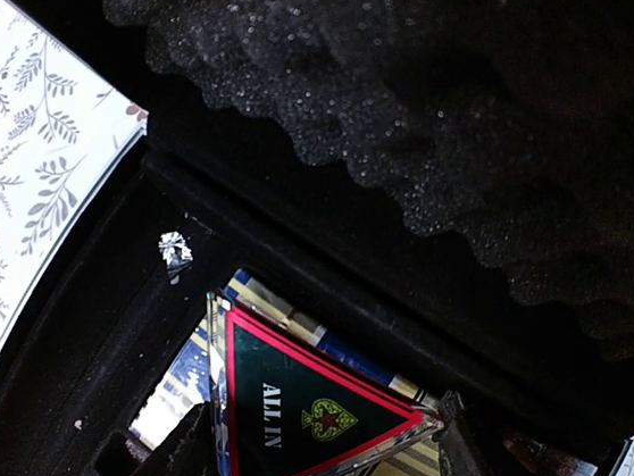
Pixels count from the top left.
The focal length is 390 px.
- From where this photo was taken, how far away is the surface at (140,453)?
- 10.5 centimeters.
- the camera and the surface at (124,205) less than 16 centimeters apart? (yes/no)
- Yes.
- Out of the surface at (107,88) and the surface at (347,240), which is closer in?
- The surface at (347,240).
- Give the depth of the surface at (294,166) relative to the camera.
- 10.2 centimeters.
